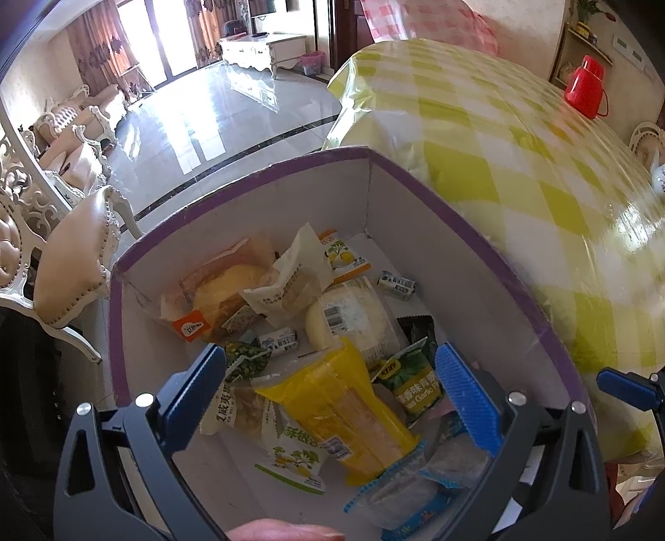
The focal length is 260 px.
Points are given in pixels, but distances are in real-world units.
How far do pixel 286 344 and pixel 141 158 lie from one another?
243.0cm

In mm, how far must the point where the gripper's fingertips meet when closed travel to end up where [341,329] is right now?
70

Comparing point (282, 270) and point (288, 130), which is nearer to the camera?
point (282, 270)

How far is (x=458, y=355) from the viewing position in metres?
0.094

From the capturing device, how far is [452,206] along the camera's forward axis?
0.553 feet

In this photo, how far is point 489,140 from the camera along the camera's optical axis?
19.3 centimetres

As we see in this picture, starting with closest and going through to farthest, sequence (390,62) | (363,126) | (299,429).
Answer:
(299,429) < (363,126) < (390,62)

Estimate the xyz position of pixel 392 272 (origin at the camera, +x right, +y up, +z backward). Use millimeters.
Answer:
(66, 2, -273)

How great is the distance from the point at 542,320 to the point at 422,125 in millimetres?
190

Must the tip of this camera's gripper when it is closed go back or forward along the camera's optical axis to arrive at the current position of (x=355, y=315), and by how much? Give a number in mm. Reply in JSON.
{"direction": "forward", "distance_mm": 76}

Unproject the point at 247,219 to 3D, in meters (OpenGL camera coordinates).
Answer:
(-0.073, 0.047, -0.211)

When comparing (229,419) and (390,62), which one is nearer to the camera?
(229,419)

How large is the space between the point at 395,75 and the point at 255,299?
35.2cm

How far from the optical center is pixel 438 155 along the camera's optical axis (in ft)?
0.579

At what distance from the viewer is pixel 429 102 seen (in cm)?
22.8

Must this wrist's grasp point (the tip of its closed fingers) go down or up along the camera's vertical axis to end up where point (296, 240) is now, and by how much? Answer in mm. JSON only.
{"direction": "up", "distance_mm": 61}

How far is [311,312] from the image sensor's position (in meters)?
0.212

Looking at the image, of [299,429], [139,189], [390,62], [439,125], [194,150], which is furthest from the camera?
[194,150]

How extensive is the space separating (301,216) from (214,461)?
240mm

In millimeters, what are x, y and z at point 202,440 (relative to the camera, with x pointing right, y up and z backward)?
(-110, -141, -163)

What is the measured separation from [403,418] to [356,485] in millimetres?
72

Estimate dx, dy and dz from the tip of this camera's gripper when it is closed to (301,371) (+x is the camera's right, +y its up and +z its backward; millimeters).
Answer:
(-19, -27, -23)

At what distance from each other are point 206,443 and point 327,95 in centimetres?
251.4

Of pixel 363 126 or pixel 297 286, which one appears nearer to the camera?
pixel 297 286

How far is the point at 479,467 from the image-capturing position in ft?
0.422

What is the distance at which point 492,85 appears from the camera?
31.0 cm

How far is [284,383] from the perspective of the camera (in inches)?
5.94
